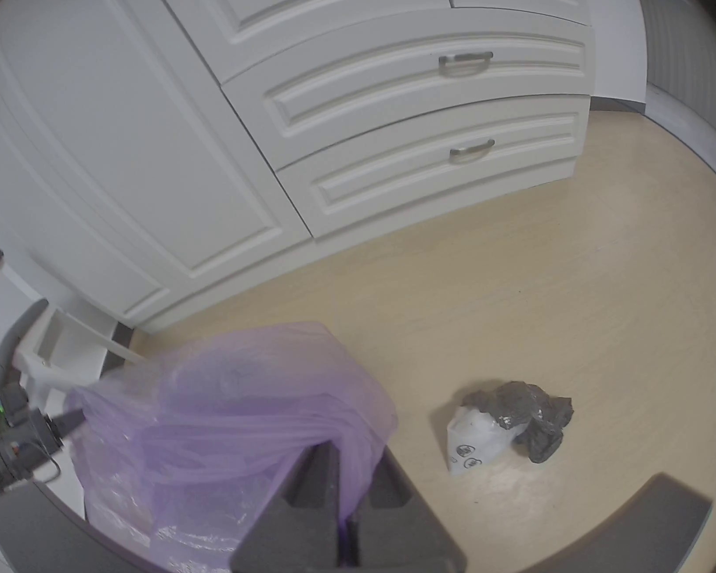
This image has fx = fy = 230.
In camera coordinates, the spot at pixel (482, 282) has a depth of 428 millimetres.
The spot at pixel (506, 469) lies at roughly 236 millimetres from the camera.
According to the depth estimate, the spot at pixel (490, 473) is 242 millimetres from the camera.
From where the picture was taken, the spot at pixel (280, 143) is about 355 millimetres away.
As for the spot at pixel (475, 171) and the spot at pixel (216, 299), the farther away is the spot at pixel (216, 299).
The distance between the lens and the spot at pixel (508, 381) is 311 millimetres.
